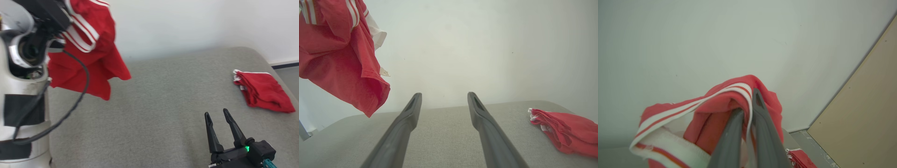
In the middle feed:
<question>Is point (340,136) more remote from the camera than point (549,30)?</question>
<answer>No.</answer>
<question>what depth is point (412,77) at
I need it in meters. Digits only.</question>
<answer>0.667</answer>
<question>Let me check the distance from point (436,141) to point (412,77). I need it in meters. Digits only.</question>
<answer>0.455</answer>
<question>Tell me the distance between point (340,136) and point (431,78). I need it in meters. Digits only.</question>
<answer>0.464</answer>
